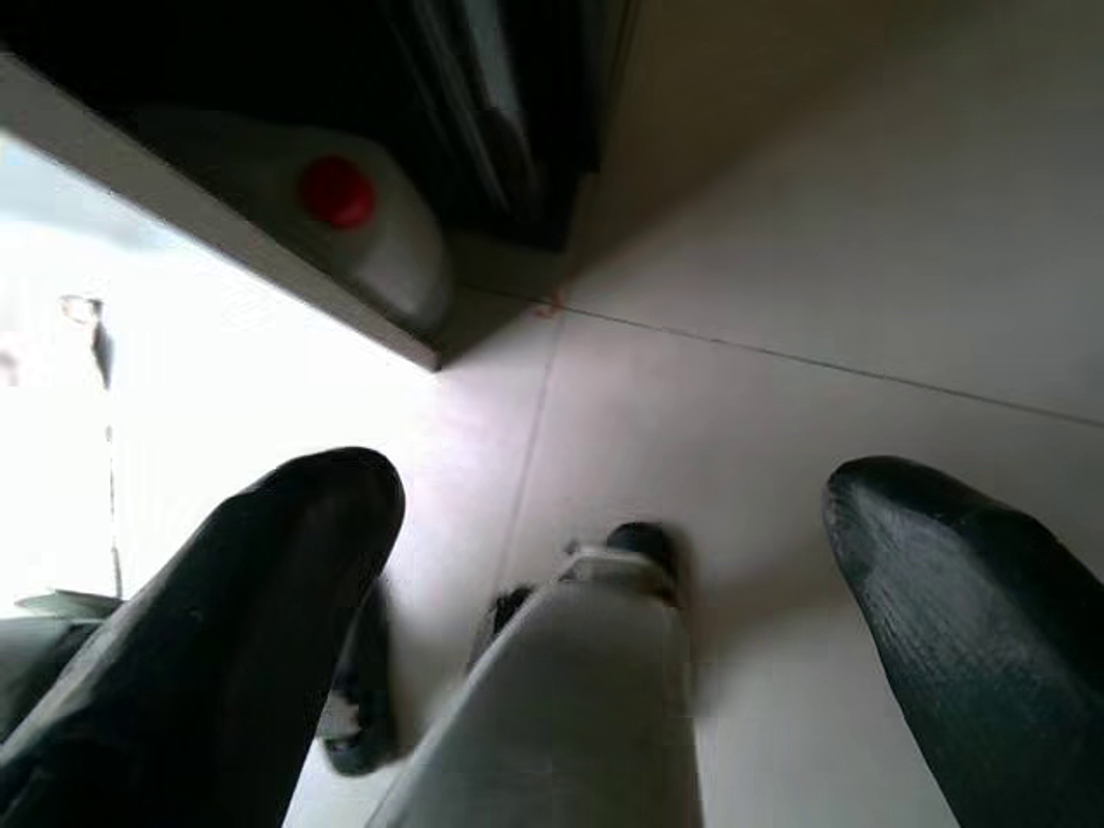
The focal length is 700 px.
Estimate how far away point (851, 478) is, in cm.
9.4
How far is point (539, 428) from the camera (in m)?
0.655
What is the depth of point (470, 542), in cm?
64.8
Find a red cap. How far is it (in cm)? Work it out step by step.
Pixel: (335, 190)
Endpoints: (315, 216), (359, 172)
Size in pixels = sqrt((359 - 315)^2 + (216 - 172)^2) = 62 px
Actual size: about 4.1 cm
Depth = focal length * actual size / size in pixels = 700 * 4.1 / 62 = 46.3 cm
